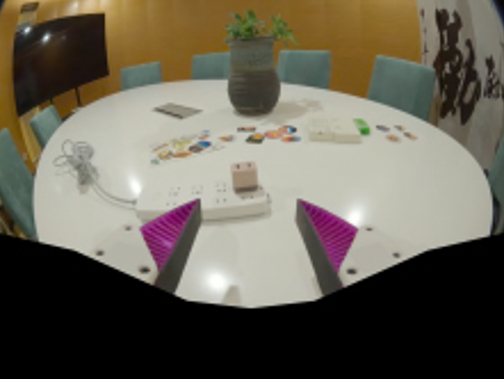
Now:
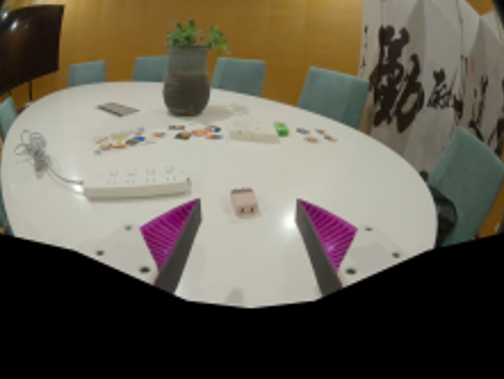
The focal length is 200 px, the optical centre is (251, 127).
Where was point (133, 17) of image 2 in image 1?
[183, 17]
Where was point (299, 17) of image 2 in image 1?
[354, 3]
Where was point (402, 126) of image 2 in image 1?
[464, 118]
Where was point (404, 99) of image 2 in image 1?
[465, 88]
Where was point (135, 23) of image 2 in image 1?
[187, 23]
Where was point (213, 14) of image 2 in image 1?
[266, 7]
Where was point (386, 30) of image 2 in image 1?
[441, 14]
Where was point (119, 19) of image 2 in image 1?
[169, 20]
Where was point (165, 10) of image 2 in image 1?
[215, 7]
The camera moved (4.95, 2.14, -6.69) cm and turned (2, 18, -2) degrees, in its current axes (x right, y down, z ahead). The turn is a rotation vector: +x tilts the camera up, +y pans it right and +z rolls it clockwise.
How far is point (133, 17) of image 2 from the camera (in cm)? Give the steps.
Match in image 1: (183, 17)
Lens distortion: too large to triangulate
Depth: about 246.8 cm
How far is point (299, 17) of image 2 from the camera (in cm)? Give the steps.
Match in image 1: (354, 3)
Lens distortion: too large to triangulate
Depth: about 234.6 cm
